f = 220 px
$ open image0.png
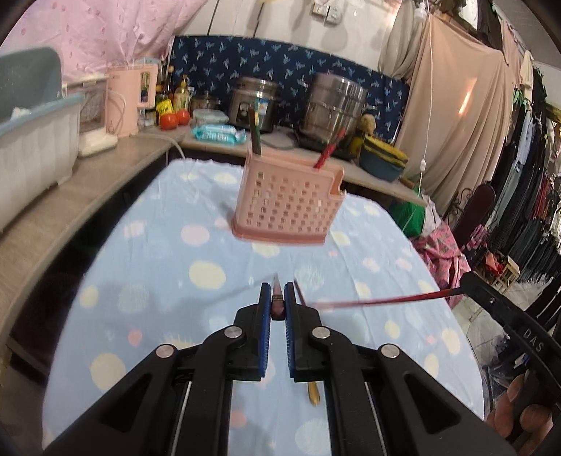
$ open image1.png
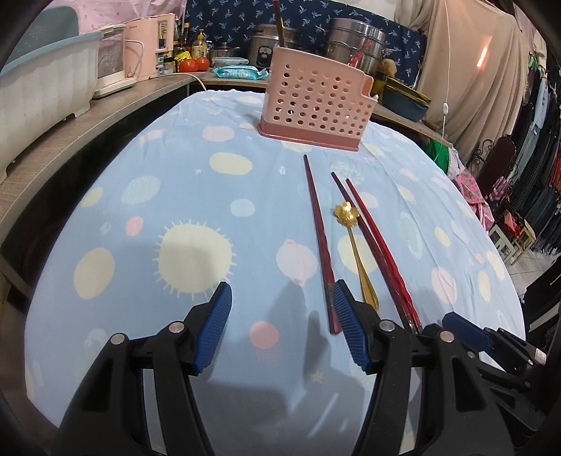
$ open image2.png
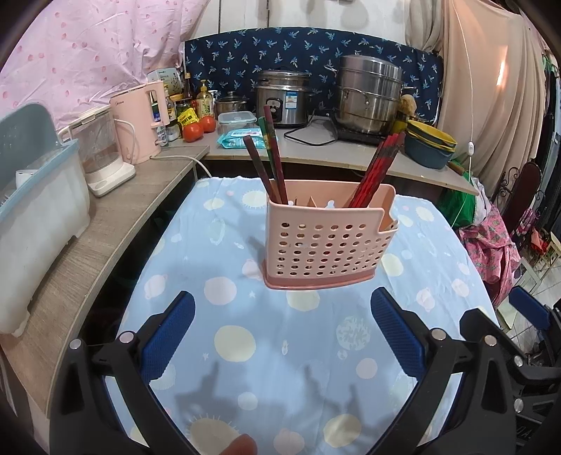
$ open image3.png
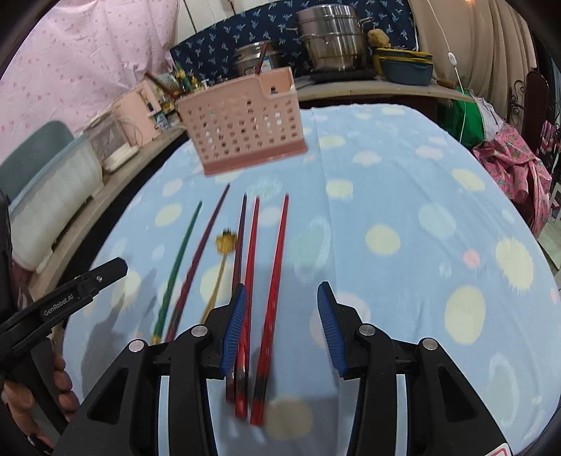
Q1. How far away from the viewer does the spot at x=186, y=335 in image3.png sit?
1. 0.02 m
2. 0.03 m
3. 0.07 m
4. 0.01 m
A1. 3.

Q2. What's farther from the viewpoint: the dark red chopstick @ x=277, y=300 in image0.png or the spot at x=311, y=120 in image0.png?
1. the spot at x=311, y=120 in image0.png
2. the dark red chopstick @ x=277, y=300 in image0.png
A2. 1.

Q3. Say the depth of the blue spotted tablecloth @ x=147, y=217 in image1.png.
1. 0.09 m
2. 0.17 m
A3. 2.

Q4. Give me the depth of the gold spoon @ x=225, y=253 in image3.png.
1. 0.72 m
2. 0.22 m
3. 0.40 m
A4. 2.

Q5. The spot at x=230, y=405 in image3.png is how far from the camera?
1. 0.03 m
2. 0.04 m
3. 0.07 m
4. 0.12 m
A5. 4.

